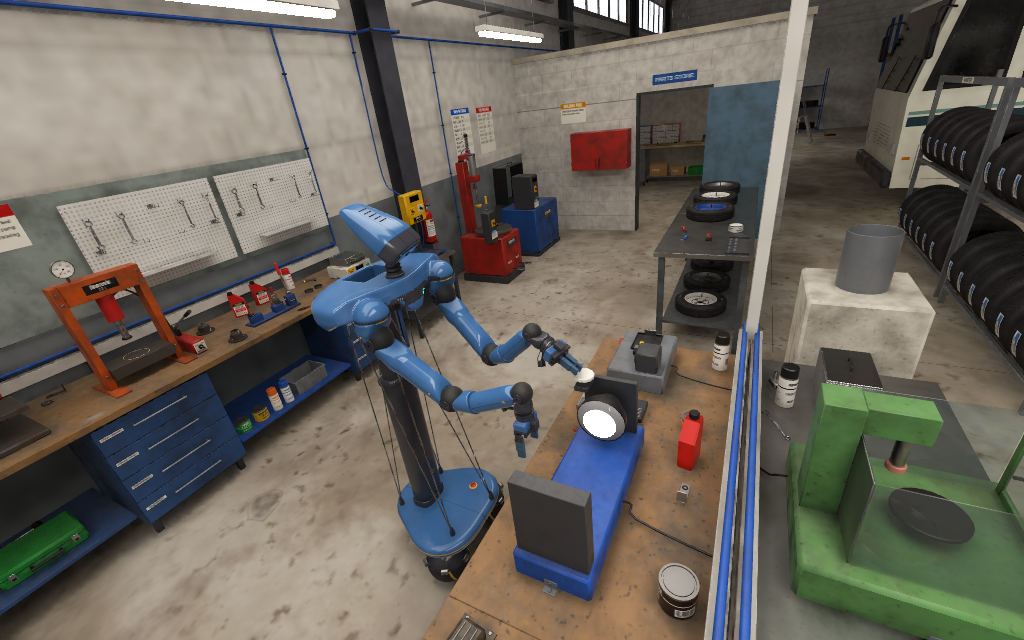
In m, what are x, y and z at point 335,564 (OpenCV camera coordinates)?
(-0.978, 1.354, 2.427)

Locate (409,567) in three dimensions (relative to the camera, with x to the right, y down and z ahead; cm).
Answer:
(-55.2, 133.4, 236.1)

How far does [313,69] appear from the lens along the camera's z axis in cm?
401.5

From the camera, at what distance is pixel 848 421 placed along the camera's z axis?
43.44 inches

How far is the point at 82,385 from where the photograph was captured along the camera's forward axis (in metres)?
2.724

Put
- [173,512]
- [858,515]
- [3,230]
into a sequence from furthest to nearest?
[173,512] > [3,230] > [858,515]

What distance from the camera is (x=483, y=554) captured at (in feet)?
4.570

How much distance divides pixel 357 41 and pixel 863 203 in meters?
8.039

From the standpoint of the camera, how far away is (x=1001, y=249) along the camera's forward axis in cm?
346.6

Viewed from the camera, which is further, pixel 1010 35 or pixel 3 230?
pixel 1010 35

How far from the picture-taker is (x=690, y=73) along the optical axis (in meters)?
6.090

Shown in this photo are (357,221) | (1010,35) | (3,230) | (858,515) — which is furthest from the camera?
(1010,35)

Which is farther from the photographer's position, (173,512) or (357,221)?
(173,512)

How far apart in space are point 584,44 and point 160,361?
10.190 meters

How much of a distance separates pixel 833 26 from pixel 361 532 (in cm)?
2039.0

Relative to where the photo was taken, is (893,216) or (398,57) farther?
(893,216)

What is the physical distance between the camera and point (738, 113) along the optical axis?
5878 mm

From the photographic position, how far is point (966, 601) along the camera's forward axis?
1.009 m

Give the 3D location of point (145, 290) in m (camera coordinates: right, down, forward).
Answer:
(-2.243, -0.181, 2.681)

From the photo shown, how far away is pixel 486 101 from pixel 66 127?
503.4 centimetres

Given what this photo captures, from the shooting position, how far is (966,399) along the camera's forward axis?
118.63 inches

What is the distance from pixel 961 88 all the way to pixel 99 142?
929.8 centimetres

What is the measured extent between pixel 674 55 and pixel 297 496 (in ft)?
22.512
